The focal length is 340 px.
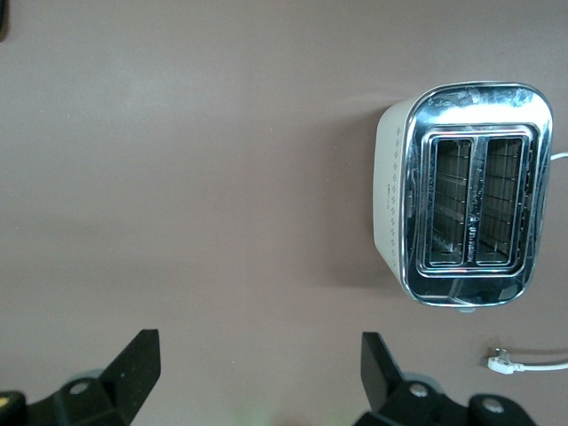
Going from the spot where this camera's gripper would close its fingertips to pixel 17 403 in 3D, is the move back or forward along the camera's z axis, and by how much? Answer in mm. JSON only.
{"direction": "back", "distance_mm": 62}

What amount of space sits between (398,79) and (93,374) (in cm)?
75.2

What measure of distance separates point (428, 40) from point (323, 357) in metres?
0.55

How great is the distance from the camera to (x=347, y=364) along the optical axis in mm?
622

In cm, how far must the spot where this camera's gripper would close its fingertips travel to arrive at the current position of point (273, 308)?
45.4

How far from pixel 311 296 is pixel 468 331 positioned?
0.28 m

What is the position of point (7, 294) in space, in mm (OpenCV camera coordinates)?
(-507, 145, 620)

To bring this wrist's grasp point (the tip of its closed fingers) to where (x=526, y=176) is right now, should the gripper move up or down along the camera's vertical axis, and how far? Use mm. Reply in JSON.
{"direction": "up", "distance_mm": 101}

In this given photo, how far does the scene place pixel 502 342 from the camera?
23.64 inches

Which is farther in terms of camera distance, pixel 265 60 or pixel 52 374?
pixel 52 374

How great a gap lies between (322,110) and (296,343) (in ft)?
1.33

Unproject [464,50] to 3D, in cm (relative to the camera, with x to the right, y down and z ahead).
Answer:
(26.8, -24.7, 51.1)

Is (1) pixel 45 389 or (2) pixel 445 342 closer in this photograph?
(2) pixel 445 342

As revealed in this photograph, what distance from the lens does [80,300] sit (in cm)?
61.8

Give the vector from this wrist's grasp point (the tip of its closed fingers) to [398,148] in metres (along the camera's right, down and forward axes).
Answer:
(0.138, -0.134, 0.223)

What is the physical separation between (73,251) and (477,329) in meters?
0.72

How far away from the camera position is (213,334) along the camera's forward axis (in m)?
0.62

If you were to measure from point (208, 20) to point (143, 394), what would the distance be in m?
0.53

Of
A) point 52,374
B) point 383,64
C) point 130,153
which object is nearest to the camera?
point 383,64

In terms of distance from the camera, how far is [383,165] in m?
0.47

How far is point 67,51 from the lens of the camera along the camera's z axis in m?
0.54

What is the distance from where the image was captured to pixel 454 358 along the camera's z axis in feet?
2.00

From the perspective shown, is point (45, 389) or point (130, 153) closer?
point (130, 153)

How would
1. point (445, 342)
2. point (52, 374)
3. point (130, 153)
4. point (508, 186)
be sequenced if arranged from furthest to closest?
1. point (52, 374)
2. point (445, 342)
3. point (130, 153)
4. point (508, 186)

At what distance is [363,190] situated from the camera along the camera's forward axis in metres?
0.56

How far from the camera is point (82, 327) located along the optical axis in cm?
62.8

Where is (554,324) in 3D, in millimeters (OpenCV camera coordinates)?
(464, 191, 589)
